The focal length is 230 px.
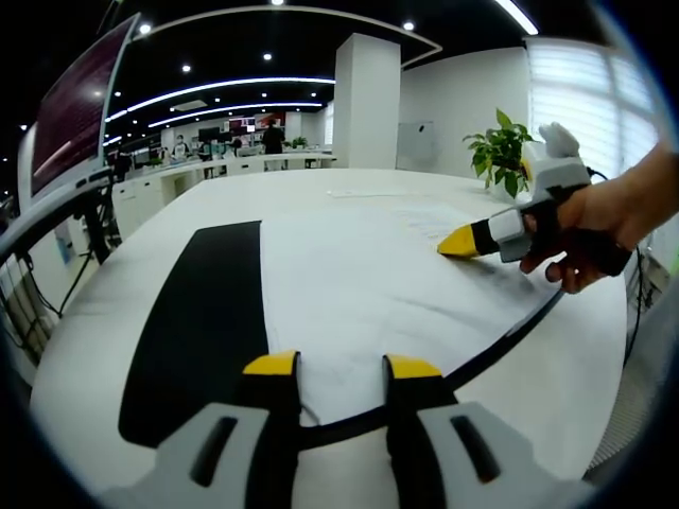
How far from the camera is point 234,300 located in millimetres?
164

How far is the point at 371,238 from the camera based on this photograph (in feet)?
0.878

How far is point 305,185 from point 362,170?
1.636 ft

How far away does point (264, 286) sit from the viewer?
0.181m

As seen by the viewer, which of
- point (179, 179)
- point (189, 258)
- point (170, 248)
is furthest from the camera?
point (179, 179)

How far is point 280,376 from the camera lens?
8.4cm

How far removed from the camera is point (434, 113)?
2682 mm

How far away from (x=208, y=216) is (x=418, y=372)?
0.413 meters

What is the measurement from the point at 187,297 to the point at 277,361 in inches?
4.88

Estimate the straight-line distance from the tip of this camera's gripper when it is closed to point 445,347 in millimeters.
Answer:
62

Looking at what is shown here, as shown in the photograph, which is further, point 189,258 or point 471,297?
point 189,258

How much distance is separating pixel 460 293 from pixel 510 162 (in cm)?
77.3

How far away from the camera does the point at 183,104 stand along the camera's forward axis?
11.860ft

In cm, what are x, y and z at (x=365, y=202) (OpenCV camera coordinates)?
(4.9, -10.9, 45.5)

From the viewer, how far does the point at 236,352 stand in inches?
4.73

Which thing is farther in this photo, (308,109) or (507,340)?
(308,109)

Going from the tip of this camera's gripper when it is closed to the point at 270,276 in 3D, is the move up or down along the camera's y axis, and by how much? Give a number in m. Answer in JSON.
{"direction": "up", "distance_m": 0.038}

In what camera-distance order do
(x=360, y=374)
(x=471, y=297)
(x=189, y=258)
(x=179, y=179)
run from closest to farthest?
(x=360, y=374) → (x=471, y=297) → (x=189, y=258) → (x=179, y=179)

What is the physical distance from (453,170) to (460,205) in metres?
2.660

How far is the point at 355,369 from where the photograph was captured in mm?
112

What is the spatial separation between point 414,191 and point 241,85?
5.993 m

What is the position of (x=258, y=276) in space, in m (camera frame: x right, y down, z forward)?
(-0.078, 0.021, 0.198)

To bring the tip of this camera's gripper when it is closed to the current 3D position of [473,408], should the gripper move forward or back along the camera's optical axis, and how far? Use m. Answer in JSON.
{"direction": "back", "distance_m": 0.066}

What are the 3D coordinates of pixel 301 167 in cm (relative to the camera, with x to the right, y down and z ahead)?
(-91.4, -198.6, 475.5)

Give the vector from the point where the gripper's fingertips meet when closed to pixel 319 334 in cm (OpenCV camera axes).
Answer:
(-1.8, -0.7, 2.1)

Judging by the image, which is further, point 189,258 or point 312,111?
point 312,111

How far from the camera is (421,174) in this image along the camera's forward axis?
1.108 meters
